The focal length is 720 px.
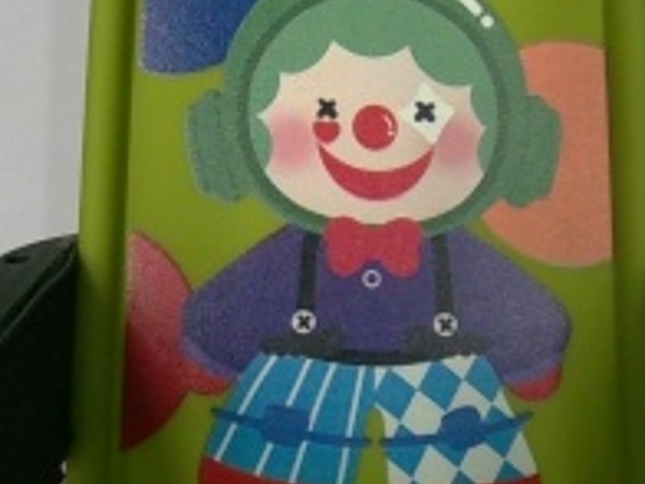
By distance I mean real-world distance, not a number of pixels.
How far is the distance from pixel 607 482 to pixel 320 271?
0.038m

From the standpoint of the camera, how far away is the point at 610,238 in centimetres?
8.2

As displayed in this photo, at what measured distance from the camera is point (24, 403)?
6.7cm

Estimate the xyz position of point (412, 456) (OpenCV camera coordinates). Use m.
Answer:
(0.010, 0.023, 0.077)

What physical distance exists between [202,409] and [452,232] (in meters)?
0.034

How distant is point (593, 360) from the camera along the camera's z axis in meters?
0.080

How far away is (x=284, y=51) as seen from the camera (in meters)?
0.082

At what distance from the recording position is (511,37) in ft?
0.276

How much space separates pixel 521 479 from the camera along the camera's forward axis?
0.078 meters

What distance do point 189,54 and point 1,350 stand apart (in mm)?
39

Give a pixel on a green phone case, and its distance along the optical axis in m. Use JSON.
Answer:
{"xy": [366, 324], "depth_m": 0.079}

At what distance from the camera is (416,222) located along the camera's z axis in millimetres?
81

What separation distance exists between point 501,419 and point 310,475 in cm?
2.1

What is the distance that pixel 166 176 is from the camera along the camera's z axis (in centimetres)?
8.0

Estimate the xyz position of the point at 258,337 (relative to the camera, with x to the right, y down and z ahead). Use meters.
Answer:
(-0.007, 0.010, 0.078)
